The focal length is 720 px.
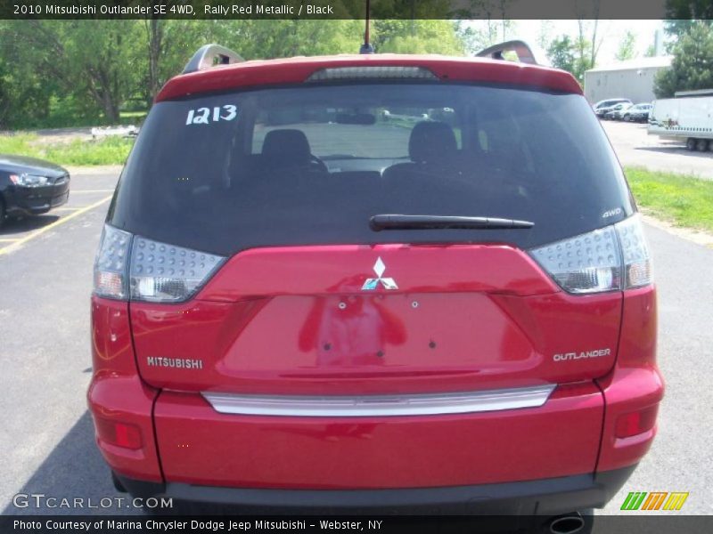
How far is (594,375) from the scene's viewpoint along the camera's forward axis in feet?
7.71

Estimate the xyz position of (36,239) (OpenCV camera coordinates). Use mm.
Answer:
(-4470, -379, 10000)

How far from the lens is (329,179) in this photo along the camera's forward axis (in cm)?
236

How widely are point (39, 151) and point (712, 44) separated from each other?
40.1 metres

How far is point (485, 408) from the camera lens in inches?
89.4

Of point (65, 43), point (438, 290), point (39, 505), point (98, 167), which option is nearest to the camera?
point (438, 290)

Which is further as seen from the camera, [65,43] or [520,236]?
[65,43]

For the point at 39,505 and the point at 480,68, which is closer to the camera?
the point at 480,68

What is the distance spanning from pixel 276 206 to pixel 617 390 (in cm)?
126

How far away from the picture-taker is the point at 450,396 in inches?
89.8

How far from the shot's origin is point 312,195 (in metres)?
2.32

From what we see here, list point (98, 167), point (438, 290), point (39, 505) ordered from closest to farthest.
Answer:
point (438, 290), point (39, 505), point (98, 167)

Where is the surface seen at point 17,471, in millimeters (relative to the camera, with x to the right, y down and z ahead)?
(-1720, 1038, 3637)

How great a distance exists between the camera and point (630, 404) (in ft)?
7.71

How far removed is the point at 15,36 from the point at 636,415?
49783mm

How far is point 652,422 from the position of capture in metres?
2.48

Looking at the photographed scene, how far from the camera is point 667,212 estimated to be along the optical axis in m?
12.0

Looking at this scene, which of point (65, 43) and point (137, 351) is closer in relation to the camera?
point (137, 351)

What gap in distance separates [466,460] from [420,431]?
18 centimetres

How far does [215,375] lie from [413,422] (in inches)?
25.4

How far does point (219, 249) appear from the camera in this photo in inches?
89.3

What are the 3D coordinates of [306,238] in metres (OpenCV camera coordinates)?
(-0.16, -0.09, 2.25)

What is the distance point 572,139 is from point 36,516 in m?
2.79
